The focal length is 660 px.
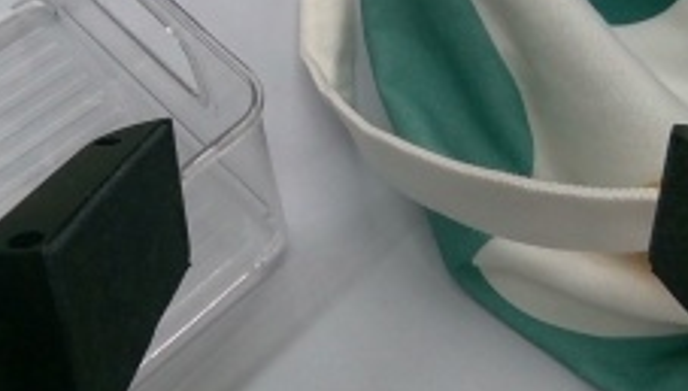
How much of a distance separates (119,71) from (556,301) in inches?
6.90

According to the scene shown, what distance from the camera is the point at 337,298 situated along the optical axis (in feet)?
0.674

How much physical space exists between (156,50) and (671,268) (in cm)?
20.9

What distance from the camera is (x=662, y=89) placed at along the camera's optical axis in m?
0.175

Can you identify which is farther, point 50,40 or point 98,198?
point 50,40

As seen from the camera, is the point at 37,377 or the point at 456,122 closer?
the point at 37,377

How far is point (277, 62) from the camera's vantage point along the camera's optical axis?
0.822 ft

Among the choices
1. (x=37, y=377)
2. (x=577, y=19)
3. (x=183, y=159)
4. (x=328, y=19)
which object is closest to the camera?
(x=37, y=377)

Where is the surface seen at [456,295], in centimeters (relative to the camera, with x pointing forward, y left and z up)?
(20.5, -3.5, -3.1)

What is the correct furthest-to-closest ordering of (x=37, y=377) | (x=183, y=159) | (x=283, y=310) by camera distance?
(x=183, y=159) > (x=283, y=310) > (x=37, y=377)

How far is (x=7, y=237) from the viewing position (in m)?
0.075

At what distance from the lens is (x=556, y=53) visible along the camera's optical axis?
18.6 centimetres

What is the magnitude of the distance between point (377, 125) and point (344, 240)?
46 millimetres

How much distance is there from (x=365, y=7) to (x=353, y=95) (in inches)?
1.36

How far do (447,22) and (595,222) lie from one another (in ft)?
0.263

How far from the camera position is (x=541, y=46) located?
187 mm

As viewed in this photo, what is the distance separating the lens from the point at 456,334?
0.199m

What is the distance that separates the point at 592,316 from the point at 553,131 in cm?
5.7

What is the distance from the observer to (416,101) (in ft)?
0.694

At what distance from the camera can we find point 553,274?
18.6cm

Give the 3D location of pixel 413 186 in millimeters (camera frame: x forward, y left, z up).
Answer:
(189, -20, 3)

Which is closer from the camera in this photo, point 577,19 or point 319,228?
point 577,19

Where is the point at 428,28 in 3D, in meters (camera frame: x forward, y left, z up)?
(0.208, -0.027, 0.053)
